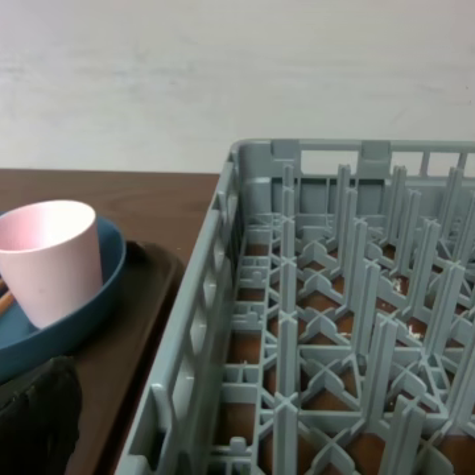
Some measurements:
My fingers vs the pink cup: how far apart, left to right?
left: 15.2 centimeters
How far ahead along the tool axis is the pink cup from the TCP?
~18.4 centimeters
